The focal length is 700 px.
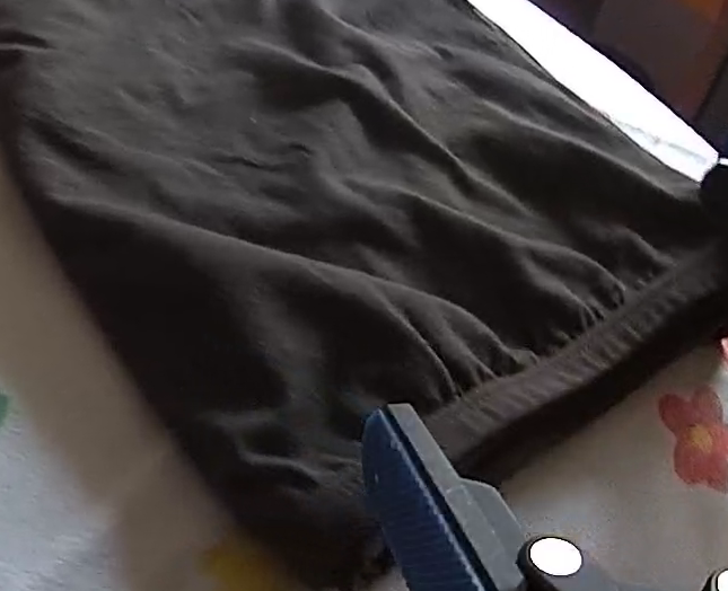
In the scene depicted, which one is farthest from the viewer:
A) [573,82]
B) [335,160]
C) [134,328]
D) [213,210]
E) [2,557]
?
[573,82]

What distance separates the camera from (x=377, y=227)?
0.635ft

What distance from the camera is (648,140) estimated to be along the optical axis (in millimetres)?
294

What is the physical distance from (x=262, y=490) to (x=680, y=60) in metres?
1.510

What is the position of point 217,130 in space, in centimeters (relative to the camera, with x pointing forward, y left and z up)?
(21.2, 4.5, 5.2)

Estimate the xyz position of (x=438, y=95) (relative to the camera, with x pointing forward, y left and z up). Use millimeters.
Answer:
(260, -31, 74)

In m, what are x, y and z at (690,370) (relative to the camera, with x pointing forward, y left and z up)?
(0.213, -0.110, -0.025)

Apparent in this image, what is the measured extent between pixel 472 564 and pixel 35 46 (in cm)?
19.8

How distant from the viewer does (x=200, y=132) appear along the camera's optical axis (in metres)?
0.209

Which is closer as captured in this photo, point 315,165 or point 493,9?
point 315,165

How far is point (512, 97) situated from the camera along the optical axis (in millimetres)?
275

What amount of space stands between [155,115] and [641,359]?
164 mm

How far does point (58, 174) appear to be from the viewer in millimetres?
171

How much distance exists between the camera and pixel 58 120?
0.180m

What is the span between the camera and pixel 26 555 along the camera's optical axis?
0.124 metres

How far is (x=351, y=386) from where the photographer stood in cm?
15.6

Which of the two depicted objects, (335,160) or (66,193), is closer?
(66,193)

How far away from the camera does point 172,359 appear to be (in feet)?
0.510

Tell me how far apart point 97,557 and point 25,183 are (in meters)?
0.104

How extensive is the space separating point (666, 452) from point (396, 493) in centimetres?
12.3

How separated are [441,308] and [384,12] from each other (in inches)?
6.74

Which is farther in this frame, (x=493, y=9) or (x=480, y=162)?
(x=493, y=9)

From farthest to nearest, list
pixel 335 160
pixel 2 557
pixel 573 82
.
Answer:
1. pixel 573 82
2. pixel 335 160
3. pixel 2 557
